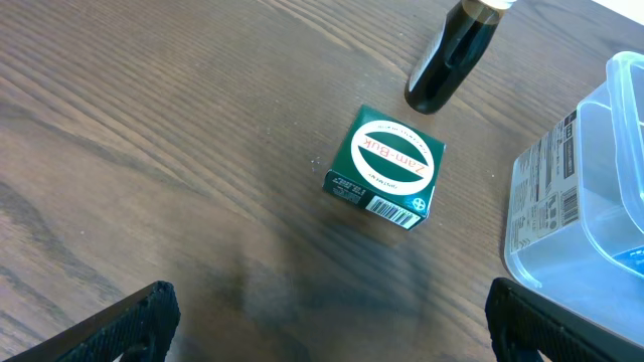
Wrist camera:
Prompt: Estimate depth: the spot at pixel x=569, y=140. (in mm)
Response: 180 mm

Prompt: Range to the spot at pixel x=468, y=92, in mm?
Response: 296 mm

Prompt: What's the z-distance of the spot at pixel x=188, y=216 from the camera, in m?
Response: 0.186 m

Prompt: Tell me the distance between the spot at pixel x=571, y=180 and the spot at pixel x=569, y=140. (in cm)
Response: 3.0 cm

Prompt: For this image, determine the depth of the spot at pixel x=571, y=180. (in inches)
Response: 6.5 in

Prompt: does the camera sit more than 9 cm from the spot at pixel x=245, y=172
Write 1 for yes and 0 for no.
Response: 1

